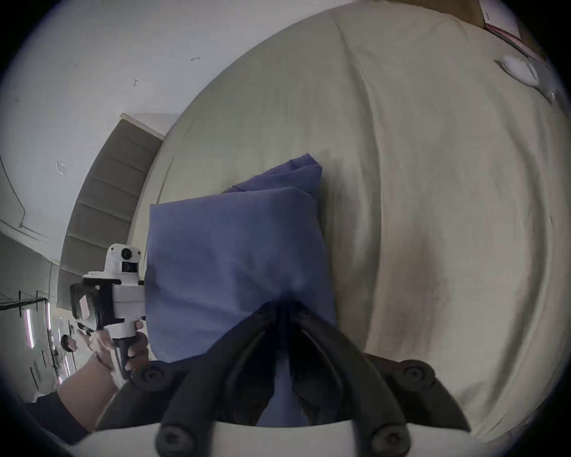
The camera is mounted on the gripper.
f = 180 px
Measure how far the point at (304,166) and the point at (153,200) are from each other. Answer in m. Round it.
0.49 meters
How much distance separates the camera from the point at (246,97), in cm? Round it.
26 centimeters
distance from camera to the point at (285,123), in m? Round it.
0.17 meters
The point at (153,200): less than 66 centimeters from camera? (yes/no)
Yes
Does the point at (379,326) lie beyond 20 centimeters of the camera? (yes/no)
No
